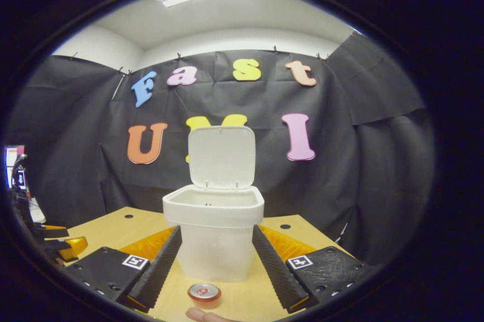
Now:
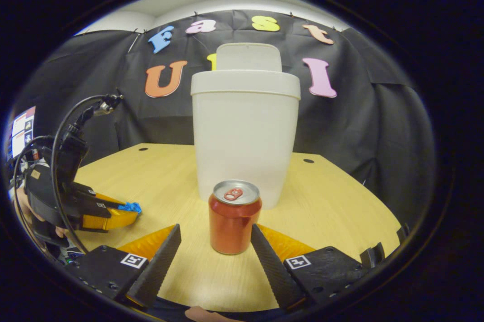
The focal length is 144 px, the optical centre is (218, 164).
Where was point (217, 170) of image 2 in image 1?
[195, 269]
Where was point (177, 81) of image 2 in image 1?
[157, 148]
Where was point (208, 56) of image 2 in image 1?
[187, 121]
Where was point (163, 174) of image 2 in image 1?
hidden
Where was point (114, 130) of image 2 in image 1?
[100, 189]
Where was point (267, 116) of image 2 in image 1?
[231, 245]
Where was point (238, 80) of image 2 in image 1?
[205, 218]
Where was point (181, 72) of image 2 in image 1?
[161, 138]
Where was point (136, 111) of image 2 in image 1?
[120, 174]
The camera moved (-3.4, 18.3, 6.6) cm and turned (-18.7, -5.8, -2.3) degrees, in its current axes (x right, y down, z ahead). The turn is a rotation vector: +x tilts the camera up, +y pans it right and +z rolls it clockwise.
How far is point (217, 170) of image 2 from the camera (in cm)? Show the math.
Match in image 1: (195, 269)
Lens distortion: too large to triangulate
Estimated depth ≈ 28.2 cm
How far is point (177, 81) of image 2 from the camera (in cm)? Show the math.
Match in image 1: (157, 148)
Lens distortion: too large to triangulate
Estimated depth ≈ 72.1 cm
